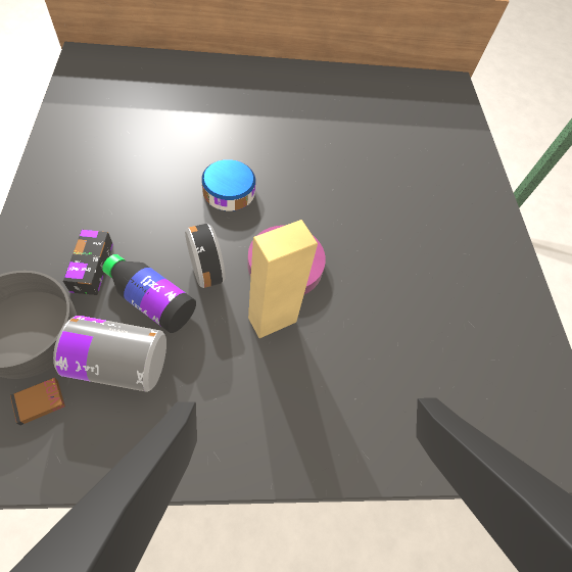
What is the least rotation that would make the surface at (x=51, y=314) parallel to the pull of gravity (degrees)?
90°
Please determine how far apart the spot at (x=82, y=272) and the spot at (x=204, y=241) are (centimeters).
17 cm
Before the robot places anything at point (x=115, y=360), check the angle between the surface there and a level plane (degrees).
29°
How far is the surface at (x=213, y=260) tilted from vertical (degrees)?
44°
